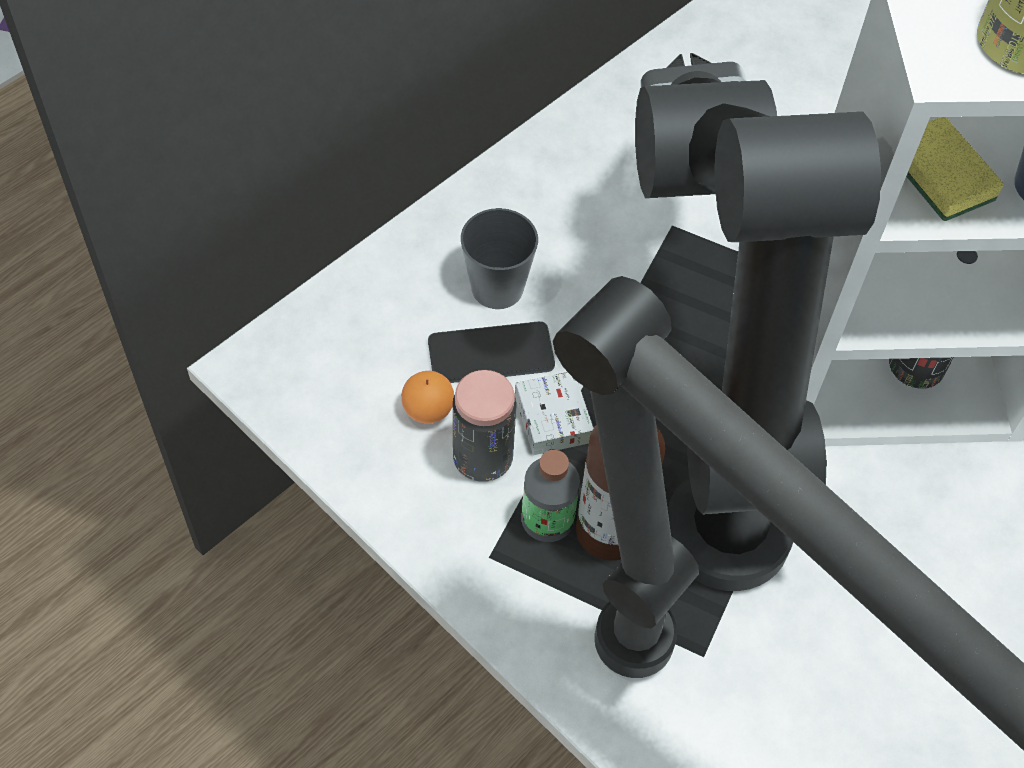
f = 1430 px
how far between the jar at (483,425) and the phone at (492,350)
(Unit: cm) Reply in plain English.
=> 21 cm
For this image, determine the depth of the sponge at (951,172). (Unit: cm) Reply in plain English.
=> About 133 cm.
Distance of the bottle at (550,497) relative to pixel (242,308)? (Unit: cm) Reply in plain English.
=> approx 63 cm
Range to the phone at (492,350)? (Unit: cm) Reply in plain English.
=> Around 169 cm.
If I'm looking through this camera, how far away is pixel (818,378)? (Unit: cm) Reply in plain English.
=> Pixel (818,378) sits about 151 cm away.
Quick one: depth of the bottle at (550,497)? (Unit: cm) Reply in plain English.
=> Its depth is about 149 cm.
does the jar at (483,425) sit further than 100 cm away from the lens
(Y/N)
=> Y
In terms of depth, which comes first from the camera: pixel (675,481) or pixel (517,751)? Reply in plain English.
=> Pixel (675,481) is the nearer one.
